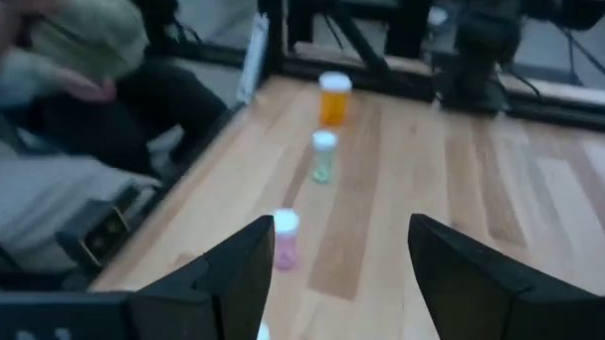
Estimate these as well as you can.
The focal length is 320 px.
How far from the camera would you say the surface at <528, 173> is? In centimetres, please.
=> 43.4
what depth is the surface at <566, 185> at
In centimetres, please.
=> 41.7
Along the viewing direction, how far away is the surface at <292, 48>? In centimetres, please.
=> 68.5
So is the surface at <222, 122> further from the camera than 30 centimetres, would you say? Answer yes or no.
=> Yes
